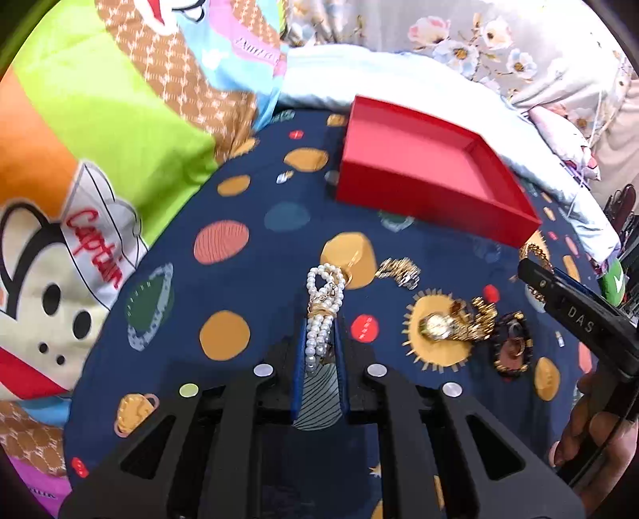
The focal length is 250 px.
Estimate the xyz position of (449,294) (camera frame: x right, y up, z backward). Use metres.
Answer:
(0.110, -0.030, -0.187)

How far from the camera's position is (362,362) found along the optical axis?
85 millimetres

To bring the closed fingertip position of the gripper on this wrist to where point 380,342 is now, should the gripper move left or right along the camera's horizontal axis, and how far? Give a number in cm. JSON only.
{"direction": "right", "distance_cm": 4.2}

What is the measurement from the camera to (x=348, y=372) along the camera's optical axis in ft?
0.26

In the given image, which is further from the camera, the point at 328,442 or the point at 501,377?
the point at 501,377

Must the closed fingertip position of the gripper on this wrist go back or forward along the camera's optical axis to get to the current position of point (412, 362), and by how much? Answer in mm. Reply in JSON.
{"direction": "forward", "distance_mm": 22}

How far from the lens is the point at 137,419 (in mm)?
100

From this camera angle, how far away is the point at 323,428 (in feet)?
0.40

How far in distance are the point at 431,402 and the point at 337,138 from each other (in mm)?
335

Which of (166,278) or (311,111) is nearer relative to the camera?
(166,278)

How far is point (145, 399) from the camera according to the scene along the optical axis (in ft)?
0.36

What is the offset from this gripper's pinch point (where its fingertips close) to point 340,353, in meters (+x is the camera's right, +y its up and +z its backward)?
(0.008, -0.002, 0.041)

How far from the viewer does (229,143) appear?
11.07 inches

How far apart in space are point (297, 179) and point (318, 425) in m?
0.23

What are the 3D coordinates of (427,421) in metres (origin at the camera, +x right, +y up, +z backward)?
(0.036, -0.054, -0.063)

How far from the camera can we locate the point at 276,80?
35.6 cm

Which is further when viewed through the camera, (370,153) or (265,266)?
(370,153)

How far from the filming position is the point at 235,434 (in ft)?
0.16

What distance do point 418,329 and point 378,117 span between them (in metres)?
0.35

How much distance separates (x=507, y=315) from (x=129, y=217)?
34.8 cm

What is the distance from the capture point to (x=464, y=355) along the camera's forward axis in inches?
6.15

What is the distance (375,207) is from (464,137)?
29.0cm

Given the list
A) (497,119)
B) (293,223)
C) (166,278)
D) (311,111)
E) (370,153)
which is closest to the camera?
(166,278)

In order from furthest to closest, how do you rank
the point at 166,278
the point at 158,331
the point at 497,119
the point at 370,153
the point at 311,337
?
the point at 497,119 → the point at 370,153 → the point at 166,278 → the point at 158,331 → the point at 311,337

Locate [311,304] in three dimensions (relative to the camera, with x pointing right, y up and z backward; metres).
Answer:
(-0.004, -0.024, -0.129)

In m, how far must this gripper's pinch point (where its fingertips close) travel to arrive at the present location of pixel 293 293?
0.05

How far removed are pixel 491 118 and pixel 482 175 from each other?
1.523 feet
